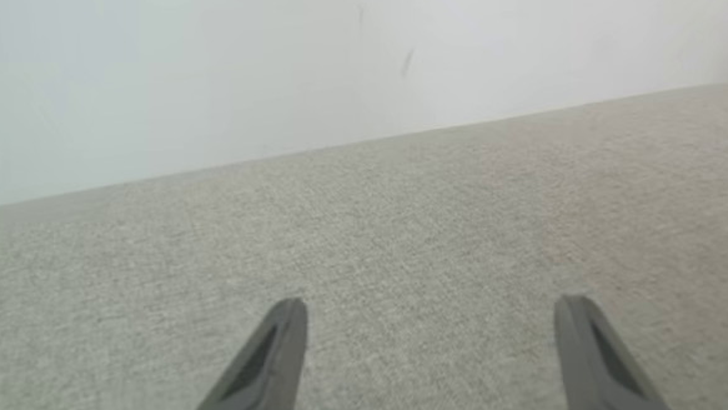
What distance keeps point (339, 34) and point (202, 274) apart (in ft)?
1.063

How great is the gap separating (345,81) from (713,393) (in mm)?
386

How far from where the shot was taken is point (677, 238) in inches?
6.15

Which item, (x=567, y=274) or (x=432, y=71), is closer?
(x=567, y=274)

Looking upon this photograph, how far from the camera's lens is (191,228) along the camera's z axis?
0.180 metres

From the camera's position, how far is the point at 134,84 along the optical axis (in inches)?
16.30

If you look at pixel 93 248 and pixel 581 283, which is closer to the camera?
pixel 581 283

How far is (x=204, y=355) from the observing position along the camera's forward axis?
0.128m

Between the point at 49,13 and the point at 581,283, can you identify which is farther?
the point at 49,13

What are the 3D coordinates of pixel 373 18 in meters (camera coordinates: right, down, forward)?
(0.009, -0.130, 0.454)

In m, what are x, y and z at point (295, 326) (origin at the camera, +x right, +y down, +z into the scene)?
(-0.011, 0.020, 0.100)

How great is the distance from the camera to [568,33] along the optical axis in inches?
20.30

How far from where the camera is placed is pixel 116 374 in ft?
0.412

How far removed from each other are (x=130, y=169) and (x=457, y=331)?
1.161 ft

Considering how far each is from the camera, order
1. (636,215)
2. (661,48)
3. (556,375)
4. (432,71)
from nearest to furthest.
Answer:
(556,375), (636,215), (432,71), (661,48)

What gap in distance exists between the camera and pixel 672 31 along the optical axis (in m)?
0.553

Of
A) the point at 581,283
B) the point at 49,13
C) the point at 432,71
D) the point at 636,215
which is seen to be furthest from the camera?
the point at 432,71

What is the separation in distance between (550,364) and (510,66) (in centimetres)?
42.5

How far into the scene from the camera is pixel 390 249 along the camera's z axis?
15.8 cm

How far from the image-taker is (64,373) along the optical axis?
0.127m

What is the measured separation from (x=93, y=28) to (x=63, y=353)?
1.015ft

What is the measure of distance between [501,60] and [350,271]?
393 millimetres

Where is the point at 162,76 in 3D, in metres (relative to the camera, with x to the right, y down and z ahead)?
(-0.127, -0.080, 0.419)
